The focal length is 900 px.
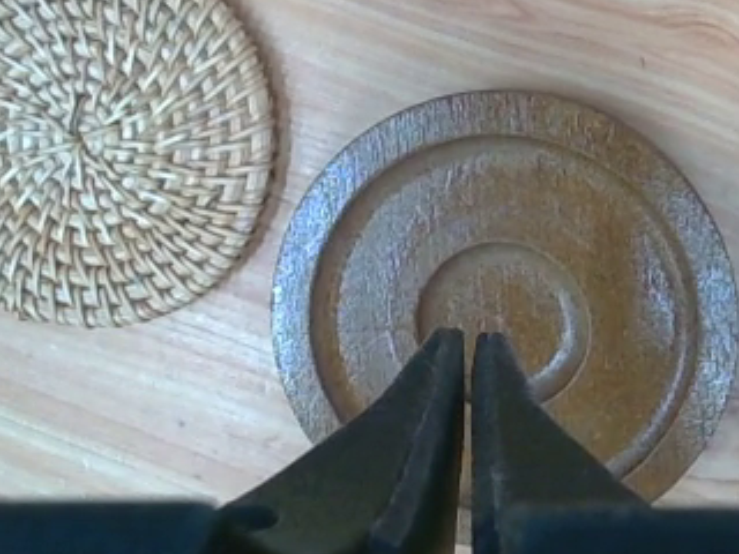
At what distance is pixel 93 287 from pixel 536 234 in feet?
0.37

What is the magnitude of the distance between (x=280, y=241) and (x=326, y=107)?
1.40 inches

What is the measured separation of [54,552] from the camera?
0.115 ft

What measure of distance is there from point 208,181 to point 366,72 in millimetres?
46

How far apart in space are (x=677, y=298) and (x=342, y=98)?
0.09 m

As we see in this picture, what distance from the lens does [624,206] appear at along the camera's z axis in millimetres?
195

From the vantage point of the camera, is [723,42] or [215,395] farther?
[215,395]

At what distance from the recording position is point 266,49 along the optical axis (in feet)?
0.72

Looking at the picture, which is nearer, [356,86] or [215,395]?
[356,86]

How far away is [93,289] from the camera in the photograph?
9.32 inches

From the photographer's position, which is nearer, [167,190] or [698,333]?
[698,333]

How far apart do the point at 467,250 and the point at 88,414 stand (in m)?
0.11

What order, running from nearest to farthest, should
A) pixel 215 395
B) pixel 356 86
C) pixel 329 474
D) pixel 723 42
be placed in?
pixel 329 474 < pixel 723 42 < pixel 356 86 < pixel 215 395

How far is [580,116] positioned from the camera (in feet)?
0.63

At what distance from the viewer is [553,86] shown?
0.20m

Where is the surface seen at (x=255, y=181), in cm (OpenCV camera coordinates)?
(-2.7, -2.3, 22.0)

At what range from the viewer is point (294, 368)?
222mm

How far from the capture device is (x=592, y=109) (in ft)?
0.63

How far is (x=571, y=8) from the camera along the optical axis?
0.20 metres

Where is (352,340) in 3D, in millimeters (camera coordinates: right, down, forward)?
(-3, 15, 219)

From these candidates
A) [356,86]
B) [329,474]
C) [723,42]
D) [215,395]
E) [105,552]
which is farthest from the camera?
[215,395]

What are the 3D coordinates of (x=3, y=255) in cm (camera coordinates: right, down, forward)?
(-9.2, -0.6, 24.4)

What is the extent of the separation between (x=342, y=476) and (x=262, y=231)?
147 mm
